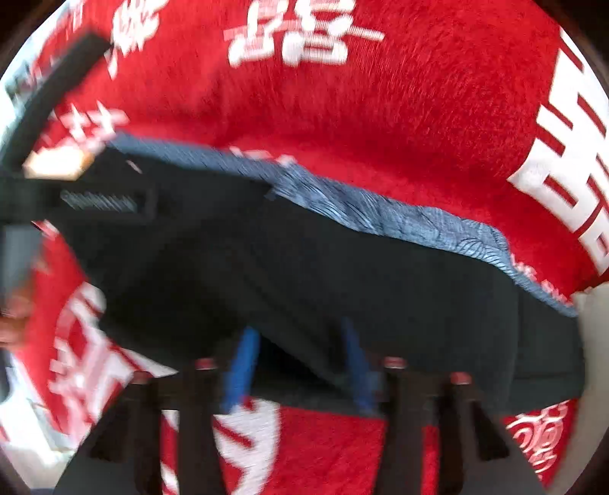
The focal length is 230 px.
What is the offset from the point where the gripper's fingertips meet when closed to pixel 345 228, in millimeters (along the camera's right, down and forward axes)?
(31, -57, 36)

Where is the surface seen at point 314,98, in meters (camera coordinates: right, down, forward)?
(0.014, -0.160, 0.198)

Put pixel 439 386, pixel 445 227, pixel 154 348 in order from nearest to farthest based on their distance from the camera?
pixel 439 386
pixel 154 348
pixel 445 227

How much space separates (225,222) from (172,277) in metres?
0.06

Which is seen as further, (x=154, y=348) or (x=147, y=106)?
(x=147, y=106)

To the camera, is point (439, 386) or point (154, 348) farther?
point (154, 348)

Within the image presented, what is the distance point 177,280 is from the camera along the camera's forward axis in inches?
5.14

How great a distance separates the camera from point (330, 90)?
18.5cm

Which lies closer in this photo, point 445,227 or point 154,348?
point 154,348

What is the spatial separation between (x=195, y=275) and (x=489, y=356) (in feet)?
0.65

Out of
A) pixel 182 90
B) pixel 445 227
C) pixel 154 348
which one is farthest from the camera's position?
pixel 182 90

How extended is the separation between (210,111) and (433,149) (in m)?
0.27

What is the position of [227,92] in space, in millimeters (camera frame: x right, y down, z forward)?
(-88, -197, 221)

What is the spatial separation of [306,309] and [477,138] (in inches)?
8.52

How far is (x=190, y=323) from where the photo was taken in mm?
116

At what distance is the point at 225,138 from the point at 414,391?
0.31 meters

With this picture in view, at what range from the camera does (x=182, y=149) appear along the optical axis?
8.71 inches

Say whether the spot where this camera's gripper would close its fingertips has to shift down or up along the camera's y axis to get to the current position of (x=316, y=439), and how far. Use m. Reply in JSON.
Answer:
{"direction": "down", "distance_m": 0.078}

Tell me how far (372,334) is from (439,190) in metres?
0.17

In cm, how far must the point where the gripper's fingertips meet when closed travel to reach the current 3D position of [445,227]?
13.9

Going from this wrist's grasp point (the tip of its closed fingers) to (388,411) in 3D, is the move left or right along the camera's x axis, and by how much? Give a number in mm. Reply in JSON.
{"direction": "right", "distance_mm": 26}

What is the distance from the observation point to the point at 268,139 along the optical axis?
25.1cm

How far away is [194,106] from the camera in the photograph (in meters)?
0.25

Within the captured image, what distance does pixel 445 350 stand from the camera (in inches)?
4.45

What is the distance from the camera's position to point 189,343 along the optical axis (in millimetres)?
111

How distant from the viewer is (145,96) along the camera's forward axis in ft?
0.81

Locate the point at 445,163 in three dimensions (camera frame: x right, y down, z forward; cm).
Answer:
(14.3, -9.2, 18.6)
